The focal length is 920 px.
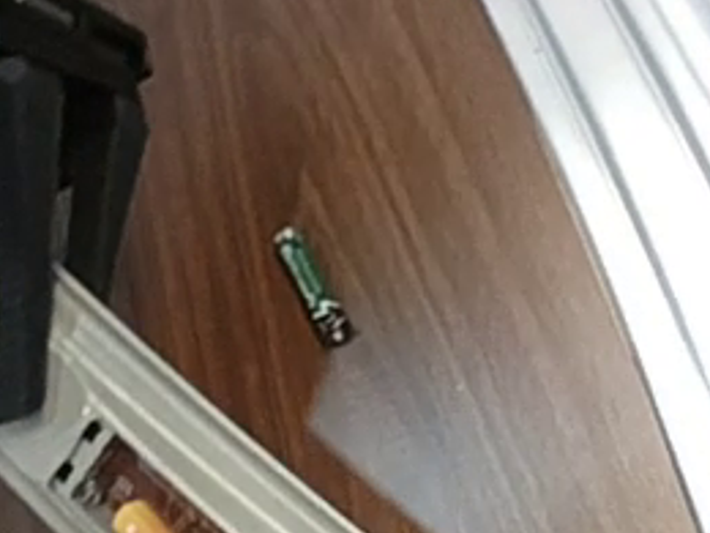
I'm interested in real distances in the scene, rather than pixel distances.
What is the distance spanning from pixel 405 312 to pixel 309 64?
0.108 metres

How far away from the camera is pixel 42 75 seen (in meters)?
0.185

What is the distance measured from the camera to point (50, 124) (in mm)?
187

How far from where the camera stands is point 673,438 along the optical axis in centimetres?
26.5

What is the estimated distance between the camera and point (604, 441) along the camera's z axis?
0.884ft

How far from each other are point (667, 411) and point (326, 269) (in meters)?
0.123

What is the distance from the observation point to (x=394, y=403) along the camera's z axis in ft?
0.955

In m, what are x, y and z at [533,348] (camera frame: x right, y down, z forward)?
(0.056, 0.026, 0.286)

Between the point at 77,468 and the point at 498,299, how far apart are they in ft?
0.491

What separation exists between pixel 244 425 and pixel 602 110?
16.2 centimetres

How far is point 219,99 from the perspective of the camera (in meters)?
0.351

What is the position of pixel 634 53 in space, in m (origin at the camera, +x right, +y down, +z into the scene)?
(0.101, -0.075, 0.314)

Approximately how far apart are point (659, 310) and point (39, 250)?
187mm

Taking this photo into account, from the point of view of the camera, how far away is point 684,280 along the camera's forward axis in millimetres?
280

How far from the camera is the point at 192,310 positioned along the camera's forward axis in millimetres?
321

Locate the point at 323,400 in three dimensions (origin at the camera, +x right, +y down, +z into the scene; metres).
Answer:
(-0.010, 0.044, 0.298)

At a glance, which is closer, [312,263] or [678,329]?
[678,329]

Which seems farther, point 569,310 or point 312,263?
point 312,263

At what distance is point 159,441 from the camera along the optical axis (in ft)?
0.632

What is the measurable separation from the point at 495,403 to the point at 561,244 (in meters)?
0.056
